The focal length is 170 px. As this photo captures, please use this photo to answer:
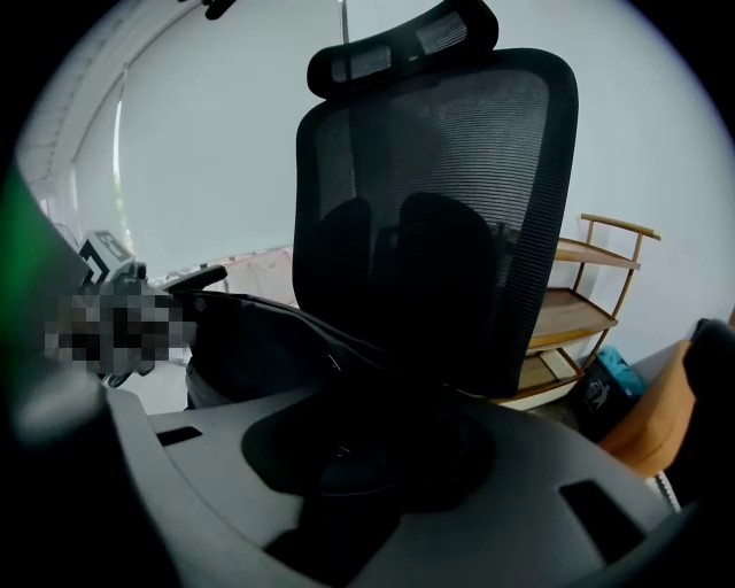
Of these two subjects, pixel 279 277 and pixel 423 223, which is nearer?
pixel 423 223

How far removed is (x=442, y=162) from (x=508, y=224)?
0.395ft

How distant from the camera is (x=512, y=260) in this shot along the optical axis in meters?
0.169

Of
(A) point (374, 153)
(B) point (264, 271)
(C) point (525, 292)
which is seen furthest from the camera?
(B) point (264, 271)

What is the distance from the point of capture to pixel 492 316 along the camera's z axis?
191mm

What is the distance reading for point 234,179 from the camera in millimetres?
607

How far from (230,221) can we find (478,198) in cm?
97.7

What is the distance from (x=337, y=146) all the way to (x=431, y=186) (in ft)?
0.738

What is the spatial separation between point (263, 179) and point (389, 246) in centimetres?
74.5

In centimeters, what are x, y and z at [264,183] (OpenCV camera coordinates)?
(-45.5, -48.9, 61.9)

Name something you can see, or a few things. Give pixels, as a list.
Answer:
- orange seat (659, 432)
- wooden shelf (586, 312)

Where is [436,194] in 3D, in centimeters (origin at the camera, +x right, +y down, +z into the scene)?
(9.2, -13.5, 20.7)

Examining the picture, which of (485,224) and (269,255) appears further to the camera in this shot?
(269,255)

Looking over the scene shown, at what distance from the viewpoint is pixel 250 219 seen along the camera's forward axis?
0.674m

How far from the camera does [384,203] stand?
9.86 inches

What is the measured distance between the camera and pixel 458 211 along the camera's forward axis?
0.196 meters

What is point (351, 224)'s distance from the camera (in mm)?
290

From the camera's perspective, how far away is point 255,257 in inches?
25.98
